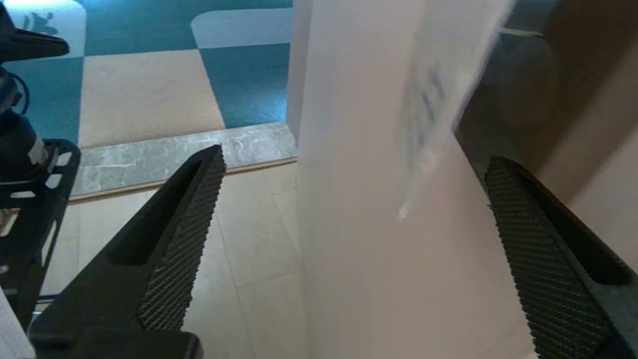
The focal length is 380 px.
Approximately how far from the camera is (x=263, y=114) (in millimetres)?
1613

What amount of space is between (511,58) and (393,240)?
0.729 ft

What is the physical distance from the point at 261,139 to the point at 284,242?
486 millimetres

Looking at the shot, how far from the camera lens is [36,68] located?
1.670 metres

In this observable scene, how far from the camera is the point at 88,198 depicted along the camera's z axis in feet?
3.945

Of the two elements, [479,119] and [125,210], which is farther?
[125,210]

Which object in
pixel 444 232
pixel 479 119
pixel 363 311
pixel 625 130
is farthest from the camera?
pixel 363 311

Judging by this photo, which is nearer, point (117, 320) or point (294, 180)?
point (117, 320)

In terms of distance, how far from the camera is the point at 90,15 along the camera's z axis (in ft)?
6.814

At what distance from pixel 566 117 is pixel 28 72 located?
209.0 centimetres

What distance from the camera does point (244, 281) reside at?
1078mm

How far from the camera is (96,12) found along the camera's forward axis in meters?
2.106

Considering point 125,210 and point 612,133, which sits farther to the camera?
point 125,210

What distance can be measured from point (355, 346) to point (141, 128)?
1.288 metres

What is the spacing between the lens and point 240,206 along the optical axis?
1.261 metres

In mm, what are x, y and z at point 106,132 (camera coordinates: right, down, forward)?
(-811, -180, 1424)

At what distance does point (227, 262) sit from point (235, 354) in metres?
0.273

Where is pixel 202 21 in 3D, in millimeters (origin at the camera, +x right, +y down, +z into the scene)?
(-676, -912, 2164)

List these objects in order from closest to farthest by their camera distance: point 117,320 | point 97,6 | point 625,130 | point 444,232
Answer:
point 117,320
point 625,130
point 444,232
point 97,6

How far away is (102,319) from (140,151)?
143.9 centimetres

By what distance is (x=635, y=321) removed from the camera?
0.226ft

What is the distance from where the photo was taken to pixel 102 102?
1547mm

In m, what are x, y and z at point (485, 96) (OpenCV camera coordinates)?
(0.078, -0.039, 0.175)
